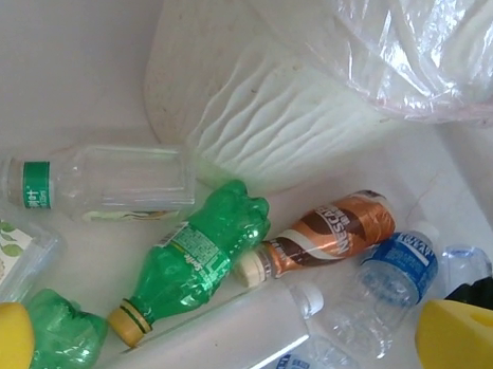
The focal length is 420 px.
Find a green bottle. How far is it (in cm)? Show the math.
Location: (186, 266)
Opposite edges: (119, 334), (255, 198)
Apparent size = sqrt((255 - 119)^2 + (334 - 198)^2) = 192 px
True size ≈ 15.6 cm
Depth = focal length * true size / apparent size = 420 * 15.6 / 192 = 34.1 cm
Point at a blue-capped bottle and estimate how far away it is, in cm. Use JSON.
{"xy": [396, 275], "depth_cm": 39.4}
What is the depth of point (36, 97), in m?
0.382
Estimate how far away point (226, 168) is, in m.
0.366
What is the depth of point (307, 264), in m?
0.384
